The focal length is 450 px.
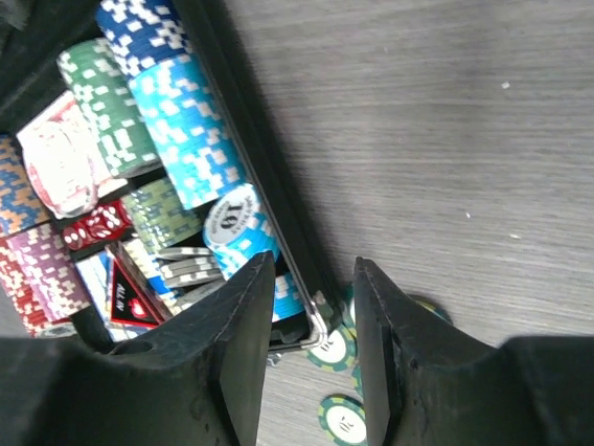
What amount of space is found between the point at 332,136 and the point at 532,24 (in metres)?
0.10

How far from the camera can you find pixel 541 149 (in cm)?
17.6

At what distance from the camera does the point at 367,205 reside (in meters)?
0.23

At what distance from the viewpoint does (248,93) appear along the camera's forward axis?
242 millimetres

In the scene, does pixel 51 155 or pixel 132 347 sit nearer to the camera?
pixel 132 347

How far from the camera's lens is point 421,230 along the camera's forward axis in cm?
21.5

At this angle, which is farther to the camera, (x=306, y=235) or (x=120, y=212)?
(x=120, y=212)

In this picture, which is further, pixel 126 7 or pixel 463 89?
pixel 126 7

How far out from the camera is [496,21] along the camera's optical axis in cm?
17.0

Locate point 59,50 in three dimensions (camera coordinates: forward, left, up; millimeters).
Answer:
(246, 127, 92)

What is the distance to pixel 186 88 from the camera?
21.2cm

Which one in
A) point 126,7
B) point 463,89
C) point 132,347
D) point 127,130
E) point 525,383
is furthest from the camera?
point 127,130

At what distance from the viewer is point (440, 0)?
17.8 centimetres

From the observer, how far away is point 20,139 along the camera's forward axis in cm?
32.3

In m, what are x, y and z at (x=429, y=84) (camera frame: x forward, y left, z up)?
(0.191, -0.057, 0.060)

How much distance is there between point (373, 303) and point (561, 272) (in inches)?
5.13

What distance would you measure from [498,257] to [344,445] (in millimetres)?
166

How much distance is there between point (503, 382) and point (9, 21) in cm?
29.9

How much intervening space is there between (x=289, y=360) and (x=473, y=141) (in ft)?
0.59

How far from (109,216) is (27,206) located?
79 mm

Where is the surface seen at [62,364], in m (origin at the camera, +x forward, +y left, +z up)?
(0.034, 0.017, -0.010)

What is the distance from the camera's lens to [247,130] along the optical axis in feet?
0.71

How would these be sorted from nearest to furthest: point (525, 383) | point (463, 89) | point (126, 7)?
point (525, 383) → point (463, 89) → point (126, 7)
